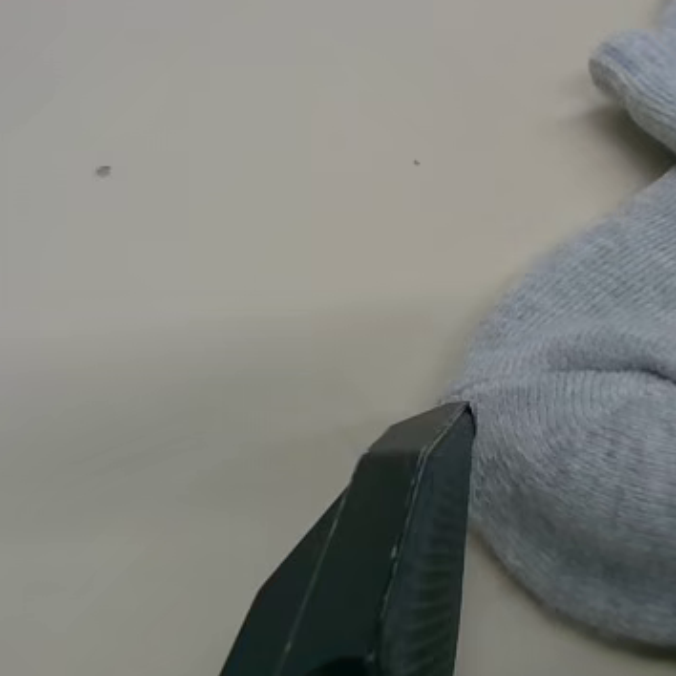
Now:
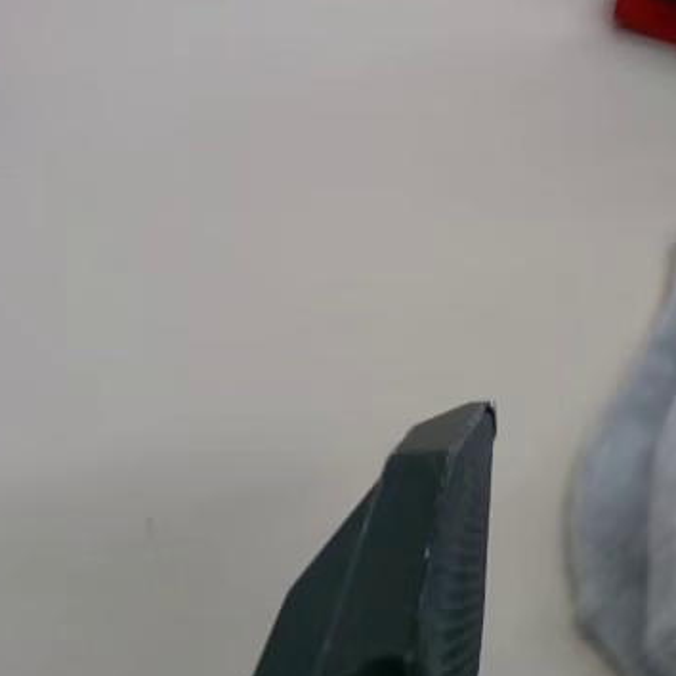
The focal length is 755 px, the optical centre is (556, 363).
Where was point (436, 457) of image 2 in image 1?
on the gripper
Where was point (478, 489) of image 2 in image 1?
on the gripper
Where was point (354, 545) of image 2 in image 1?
on the gripper
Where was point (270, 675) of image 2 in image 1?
on the gripper
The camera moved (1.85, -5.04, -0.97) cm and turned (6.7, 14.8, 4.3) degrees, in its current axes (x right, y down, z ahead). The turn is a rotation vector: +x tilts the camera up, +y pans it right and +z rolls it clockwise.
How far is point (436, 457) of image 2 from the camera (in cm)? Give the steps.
In image 1: it moves with the camera, so can't triangulate
Depth by eye ~ 7.4 cm
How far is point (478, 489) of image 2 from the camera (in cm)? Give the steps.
In image 1: it moves with the camera, so can't triangulate
Depth by eye ~ 8.9 cm
